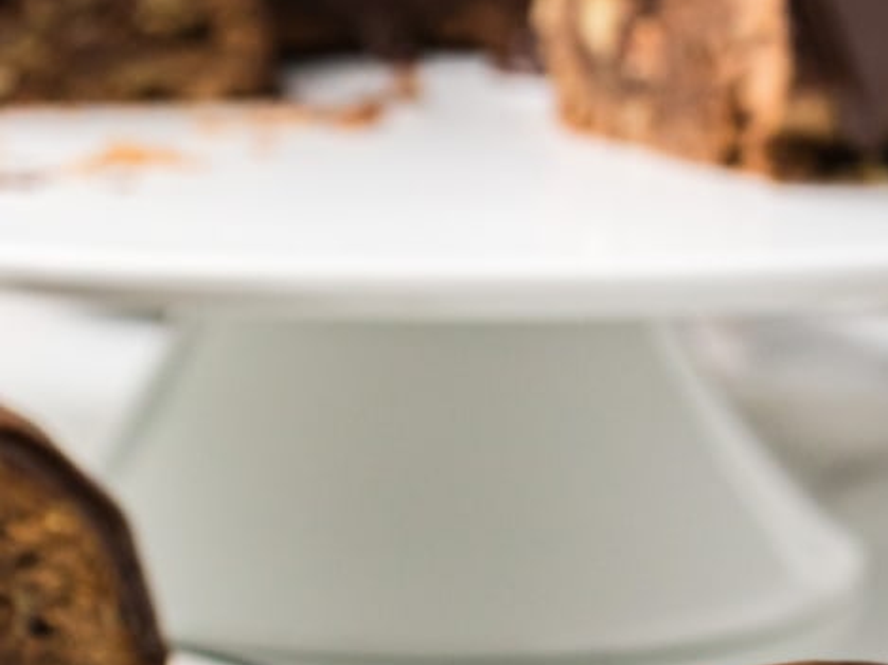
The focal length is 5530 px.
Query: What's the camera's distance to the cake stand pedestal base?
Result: around 1.005m
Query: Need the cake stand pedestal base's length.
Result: around 0.135m
